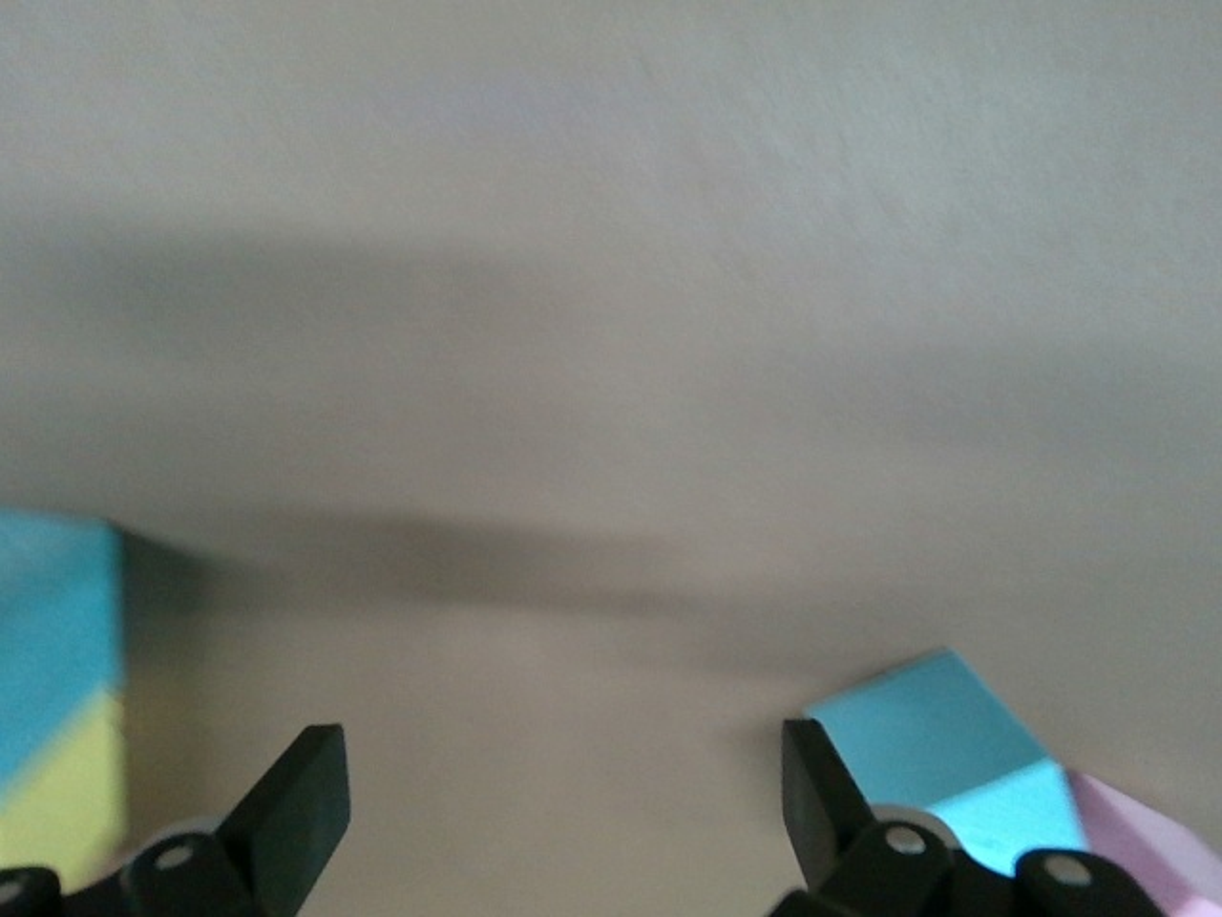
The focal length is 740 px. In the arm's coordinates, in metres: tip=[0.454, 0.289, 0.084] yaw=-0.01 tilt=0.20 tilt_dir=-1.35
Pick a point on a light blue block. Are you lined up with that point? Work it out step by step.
Light blue block: at (927, 740)
Spot straight below the gripper: (568, 559)
Offset right in the image ~ 0.117 m
Offset up in the image ~ -0.056 m
Image right, in the arm's axes = (cos(yaw), sin(yaw)) = (cos(-0.01), sin(-0.01)) = (1.000, -0.010)
Image up, in the arm's axes = (-sin(yaw), cos(yaw)) = (0.010, 1.000)
Move = offset right * image right + offset up * image up = 0.117 * (1.000, -0.010) + (-0.056) * (0.010, 1.000) = (0.116, -0.057) m
Target = tip + move = (0.454, 0.289) + (0.116, -0.057) = (0.570, 0.232) m
Distance to move = sqrt(0.116**2 + (-0.057)**2) = 0.129 m
Lined up (within 0.02 m)? 0.129 >= 0.02, so no
